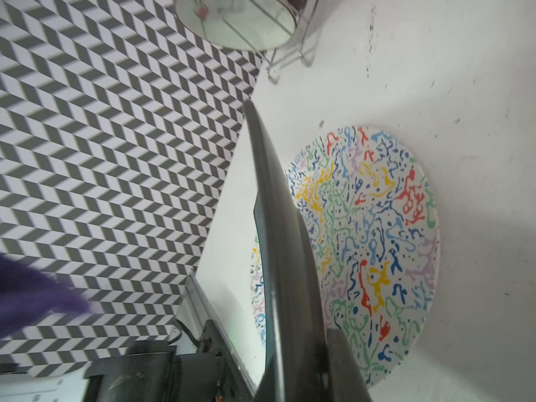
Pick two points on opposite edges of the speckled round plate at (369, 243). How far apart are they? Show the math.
True size ≈ 19.9 cm
Edge pixels: (343, 127), (405, 356)
Size in pixels = √((405 − 343)² + (356 − 127)²) = 237 px
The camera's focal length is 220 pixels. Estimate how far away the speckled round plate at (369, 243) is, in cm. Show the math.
Distance from the camera = focal length × true size / size in pixels = 220 × 19.9 / 237 = 18.5 cm
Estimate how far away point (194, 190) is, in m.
0.562
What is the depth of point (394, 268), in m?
0.170
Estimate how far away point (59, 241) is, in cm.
43.4
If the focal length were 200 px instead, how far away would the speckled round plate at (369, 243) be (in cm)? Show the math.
Distance from the camera = focal length × true size / size in pixels = 200 × 19.9 / 237 = 16.8 cm
